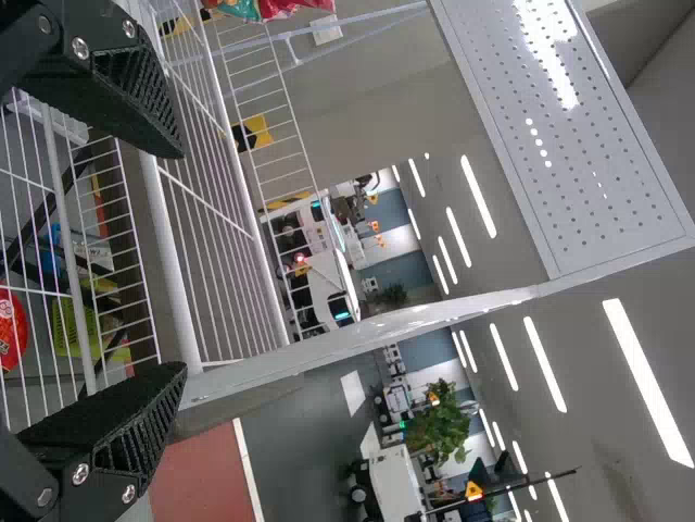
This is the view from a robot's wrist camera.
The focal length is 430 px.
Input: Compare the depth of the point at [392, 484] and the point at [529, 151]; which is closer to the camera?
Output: the point at [529, 151]
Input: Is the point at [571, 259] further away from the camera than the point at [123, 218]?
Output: no
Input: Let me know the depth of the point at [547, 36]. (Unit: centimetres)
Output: 59.5 centimeters
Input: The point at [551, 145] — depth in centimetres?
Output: 56.1 centimeters
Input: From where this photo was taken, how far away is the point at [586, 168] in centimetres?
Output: 55.0 centimeters
